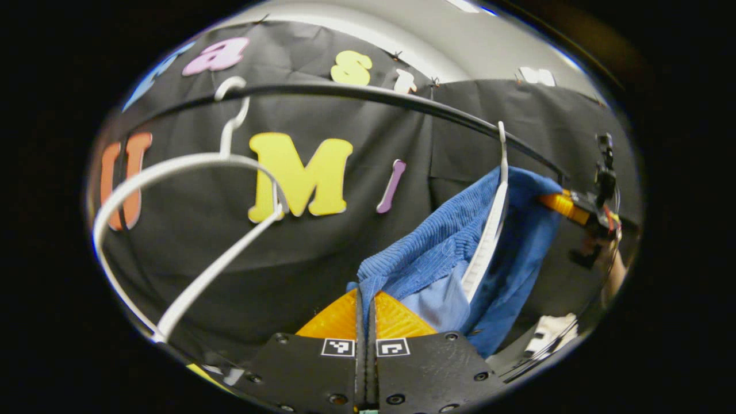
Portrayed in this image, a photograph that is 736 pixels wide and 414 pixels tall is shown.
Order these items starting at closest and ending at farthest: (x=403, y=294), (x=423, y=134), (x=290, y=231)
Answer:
1. (x=403, y=294)
2. (x=290, y=231)
3. (x=423, y=134)

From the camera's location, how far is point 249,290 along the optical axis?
47.2 centimetres

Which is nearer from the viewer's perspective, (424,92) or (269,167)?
(269,167)

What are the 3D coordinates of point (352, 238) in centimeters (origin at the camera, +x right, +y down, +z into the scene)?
(-5.6, 12.0, 71.0)

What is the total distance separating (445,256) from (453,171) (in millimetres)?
840

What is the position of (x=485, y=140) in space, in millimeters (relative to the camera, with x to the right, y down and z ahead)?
(568, -389, 682)

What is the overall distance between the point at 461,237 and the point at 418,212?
33.00 inches

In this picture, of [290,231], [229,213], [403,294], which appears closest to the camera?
[403,294]

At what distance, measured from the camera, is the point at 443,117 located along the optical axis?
0.144 m

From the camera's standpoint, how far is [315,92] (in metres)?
0.117

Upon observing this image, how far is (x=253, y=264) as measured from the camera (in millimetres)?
464

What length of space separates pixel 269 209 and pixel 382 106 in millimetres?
606

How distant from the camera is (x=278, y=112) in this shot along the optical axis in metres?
0.404

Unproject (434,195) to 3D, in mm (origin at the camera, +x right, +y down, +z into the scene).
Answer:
(374, -103, 952)

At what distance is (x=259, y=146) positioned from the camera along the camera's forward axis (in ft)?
1.307

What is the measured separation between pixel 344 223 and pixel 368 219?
0.396 ft

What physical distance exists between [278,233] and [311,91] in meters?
0.475

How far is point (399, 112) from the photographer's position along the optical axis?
70.2cm

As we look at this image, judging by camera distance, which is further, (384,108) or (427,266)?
(384,108)

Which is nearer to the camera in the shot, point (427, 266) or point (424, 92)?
point (427, 266)

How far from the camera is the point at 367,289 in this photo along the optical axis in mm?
123

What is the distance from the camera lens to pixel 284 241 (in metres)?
0.518

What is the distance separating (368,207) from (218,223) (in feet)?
1.769
